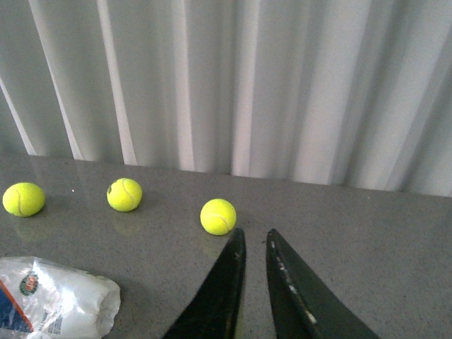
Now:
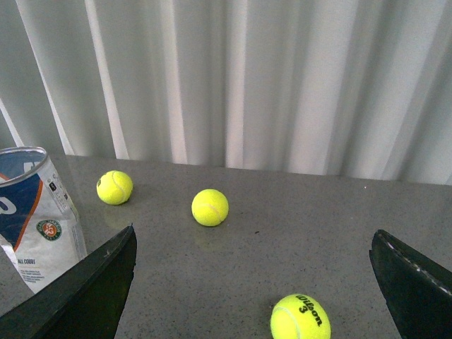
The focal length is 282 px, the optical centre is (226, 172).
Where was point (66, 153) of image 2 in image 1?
[75, 158]
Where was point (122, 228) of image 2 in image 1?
[132, 235]
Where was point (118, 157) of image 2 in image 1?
[126, 162]
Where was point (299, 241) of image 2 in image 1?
[304, 251]
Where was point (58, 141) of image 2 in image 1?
[67, 146]
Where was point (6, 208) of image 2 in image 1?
moved
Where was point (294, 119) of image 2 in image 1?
[301, 129]
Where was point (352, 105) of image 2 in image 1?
[358, 117]
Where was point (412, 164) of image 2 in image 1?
[416, 175]
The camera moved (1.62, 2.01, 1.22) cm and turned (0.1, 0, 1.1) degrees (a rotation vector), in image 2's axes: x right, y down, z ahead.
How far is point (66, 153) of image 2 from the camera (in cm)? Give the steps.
Match in image 1: (75, 158)
Lens distortion: small
Corrected for the turn = (75, 158) rotated by (-0.1, 0, -1.1) degrees = (75, 161)
Shift in x = 75 − 66 = 9 px, too small to triangulate
Depth ≈ 75.5 cm
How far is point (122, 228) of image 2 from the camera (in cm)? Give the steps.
Match in image 1: (132, 235)
Lens distortion: small
Corrected for the turn = (132, 235) rotated by (-0.1, 0, -1.1) degrees = (133, 237)
Shift in x = 133 − 122 = 11 px
Pixels from centre = 133 − 226 = -93 px
Depth = (focal length × move right − pixels from centre × move ahead) ÷ shift = (282 × 1.62 − (-93) × 1.22) ÷ 11 = (456.84 − (-113.46)) ÷ 11 = 570.3 ÷ 11 = 51.8 cm
